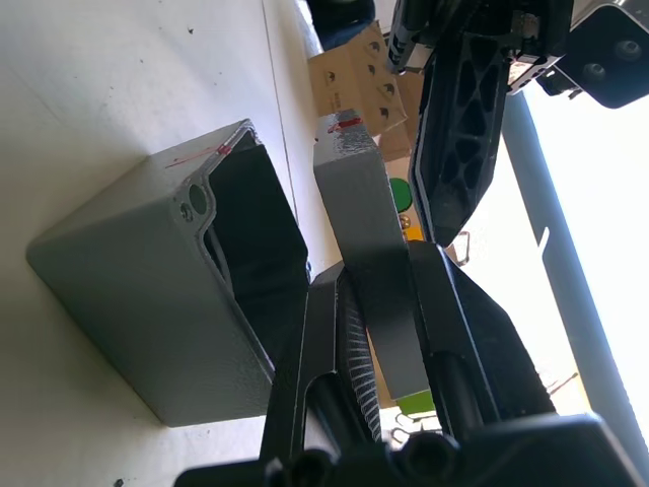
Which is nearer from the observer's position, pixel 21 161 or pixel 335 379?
pixel 335 379

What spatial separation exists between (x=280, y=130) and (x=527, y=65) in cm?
24.9

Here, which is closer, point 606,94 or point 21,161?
point 21,161

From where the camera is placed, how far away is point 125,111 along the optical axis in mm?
141

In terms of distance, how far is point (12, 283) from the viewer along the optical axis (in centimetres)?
8.9

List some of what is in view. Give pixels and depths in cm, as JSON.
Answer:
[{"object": "box", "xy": [167, 304], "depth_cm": 10.0}]

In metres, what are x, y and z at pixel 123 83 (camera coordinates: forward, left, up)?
(0.143, 0.074, 0.057)

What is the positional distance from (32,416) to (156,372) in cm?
3.0

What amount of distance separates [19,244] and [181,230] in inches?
1.58

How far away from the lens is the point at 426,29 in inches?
5.29

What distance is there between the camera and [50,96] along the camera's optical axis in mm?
109

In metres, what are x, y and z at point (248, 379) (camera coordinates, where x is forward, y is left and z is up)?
(0.111, 0.021, -0.039)

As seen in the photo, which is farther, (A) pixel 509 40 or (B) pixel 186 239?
(A) pixel 509 40

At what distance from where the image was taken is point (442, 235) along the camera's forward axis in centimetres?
13.0

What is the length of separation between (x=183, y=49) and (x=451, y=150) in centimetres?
14.6

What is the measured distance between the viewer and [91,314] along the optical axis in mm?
102

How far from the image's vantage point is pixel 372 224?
3.44 inches

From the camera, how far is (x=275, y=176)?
16.4 cm
